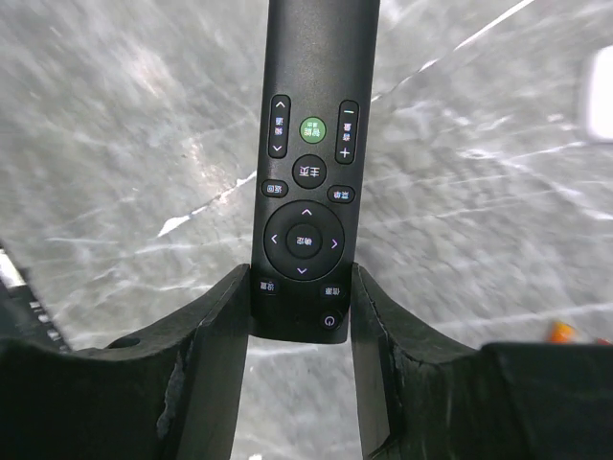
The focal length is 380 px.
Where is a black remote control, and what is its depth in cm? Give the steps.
Pixel: (320, 47)
Edges: (258, 165), (362, 172)
Size in the image = √((362 - 258)² + (172 - 165)²) = 104 px
True size ≈ 3.9 cm
Depth = focal length × true size / size in the image = 380 × 3.9 / 104 = 14.2 cm
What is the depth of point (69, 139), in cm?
25.3
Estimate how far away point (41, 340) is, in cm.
26.9
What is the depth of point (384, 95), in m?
0.237
